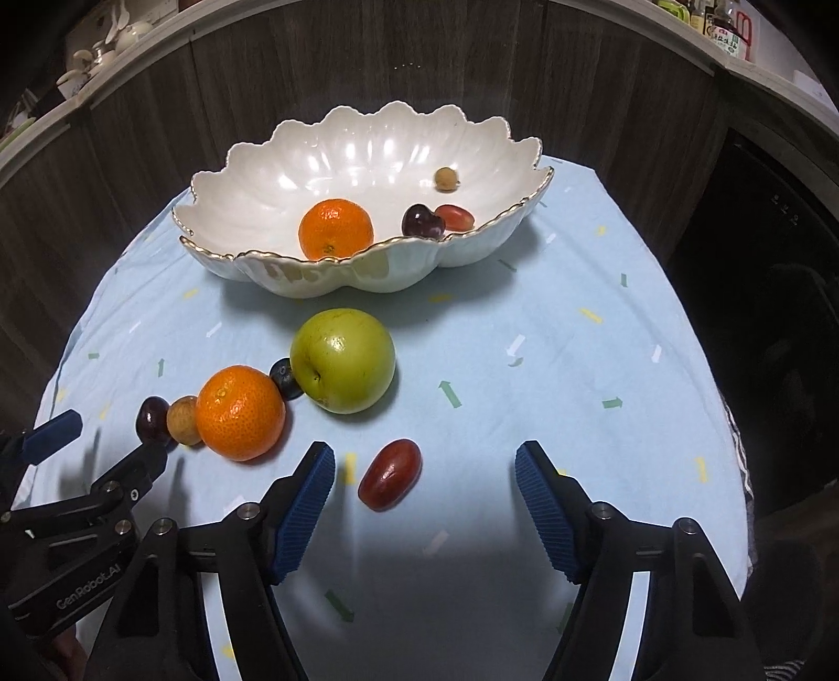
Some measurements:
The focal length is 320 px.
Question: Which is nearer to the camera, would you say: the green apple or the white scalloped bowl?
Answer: green apple

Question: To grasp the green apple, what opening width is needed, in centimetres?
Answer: 5

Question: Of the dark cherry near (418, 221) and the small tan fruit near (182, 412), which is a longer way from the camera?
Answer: dark cherry

